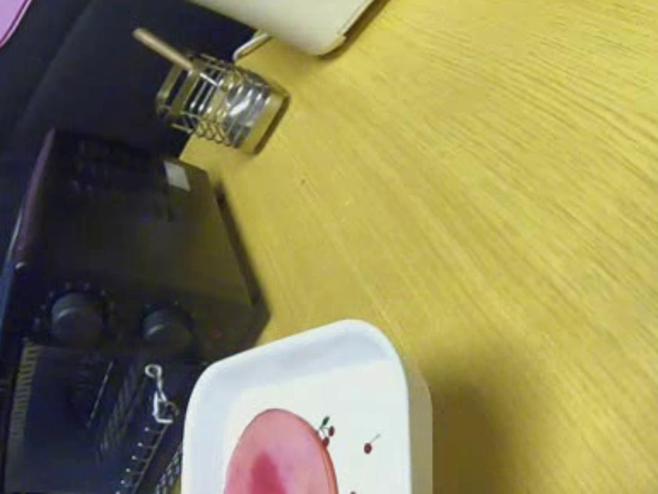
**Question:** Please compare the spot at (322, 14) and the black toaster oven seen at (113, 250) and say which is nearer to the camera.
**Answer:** black toaster oven seen at (113, 250)

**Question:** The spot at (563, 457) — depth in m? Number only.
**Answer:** 0.197

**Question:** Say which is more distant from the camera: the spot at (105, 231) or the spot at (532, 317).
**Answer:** spot at (105, 231)

